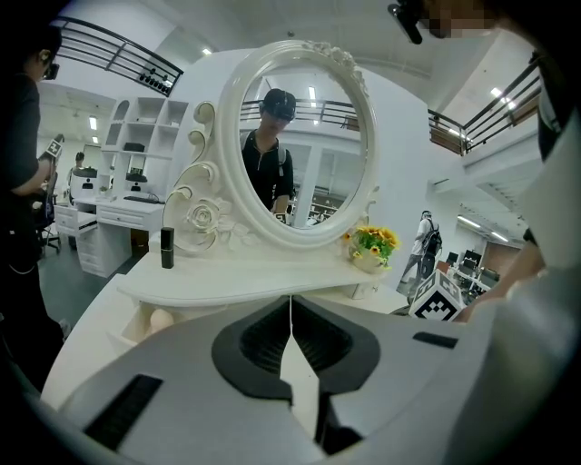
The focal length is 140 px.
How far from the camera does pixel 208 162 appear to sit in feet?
0.75

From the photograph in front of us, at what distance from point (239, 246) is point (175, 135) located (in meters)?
1.63

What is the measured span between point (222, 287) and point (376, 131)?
26.56 inches

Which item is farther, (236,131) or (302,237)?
(302,237)

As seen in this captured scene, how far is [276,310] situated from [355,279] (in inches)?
13.94

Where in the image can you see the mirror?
(300, 155)

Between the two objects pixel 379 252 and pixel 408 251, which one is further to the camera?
pixel 408 251

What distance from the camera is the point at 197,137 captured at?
0.671 feet

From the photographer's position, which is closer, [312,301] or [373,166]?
[312,301]

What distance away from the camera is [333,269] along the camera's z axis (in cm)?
41.0

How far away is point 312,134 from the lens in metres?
2.54

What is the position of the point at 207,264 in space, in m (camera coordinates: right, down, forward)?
(-0.171, 0.071, 0.260)

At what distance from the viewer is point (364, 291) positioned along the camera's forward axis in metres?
0.41

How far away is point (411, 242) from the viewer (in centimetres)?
67.7

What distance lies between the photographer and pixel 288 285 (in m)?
0.27

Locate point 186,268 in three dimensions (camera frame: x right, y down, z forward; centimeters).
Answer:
(-19.6, 7.2, 22.4)

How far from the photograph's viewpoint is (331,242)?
0.43 m

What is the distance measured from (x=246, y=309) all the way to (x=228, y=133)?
0.963 ft
